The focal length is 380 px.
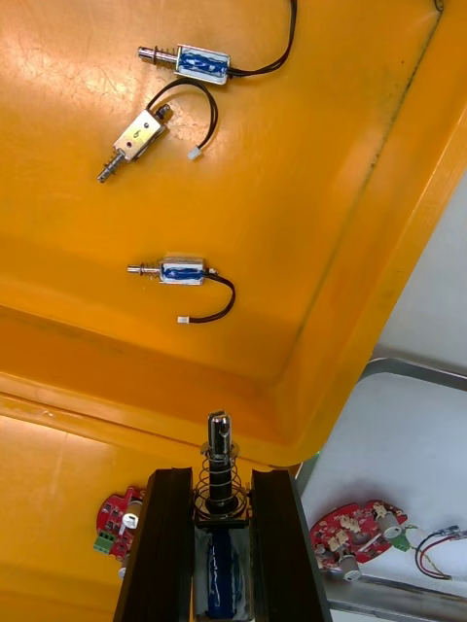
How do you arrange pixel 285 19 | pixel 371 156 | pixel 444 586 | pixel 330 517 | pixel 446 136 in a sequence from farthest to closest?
pixel 444 586
pixel 330 517
pixel 371 156
pixel 285 19
pixel 446 136

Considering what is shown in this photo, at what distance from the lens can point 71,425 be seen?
234 mm

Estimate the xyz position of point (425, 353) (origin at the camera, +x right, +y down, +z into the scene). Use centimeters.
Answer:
(15.5, 4.0, 29.2)

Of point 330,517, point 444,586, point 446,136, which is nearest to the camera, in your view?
point 446,136

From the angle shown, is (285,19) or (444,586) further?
(444,586)

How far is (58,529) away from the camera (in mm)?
352

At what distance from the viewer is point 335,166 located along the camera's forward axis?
245 mm

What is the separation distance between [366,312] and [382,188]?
0.255ft

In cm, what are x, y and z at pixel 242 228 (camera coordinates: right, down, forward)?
(1.2, -4.9, 25.8)

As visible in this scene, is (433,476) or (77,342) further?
(433,476)

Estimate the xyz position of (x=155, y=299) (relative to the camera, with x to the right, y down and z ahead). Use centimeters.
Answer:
(-5.0, -0.1, 27.5)

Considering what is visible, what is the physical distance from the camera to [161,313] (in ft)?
0.914

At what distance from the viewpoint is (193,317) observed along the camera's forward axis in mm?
280

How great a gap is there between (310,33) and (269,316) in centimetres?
17.8

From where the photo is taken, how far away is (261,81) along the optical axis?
0.228 m

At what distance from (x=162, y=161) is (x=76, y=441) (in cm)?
23.4

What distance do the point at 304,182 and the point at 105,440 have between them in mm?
208

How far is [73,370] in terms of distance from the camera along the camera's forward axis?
24.2 centimetres

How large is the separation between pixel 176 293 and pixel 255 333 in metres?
0.065

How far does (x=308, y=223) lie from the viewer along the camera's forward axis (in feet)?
0.844

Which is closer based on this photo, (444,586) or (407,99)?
(407,99)

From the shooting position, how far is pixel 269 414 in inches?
10.46

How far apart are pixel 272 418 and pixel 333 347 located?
0.070m
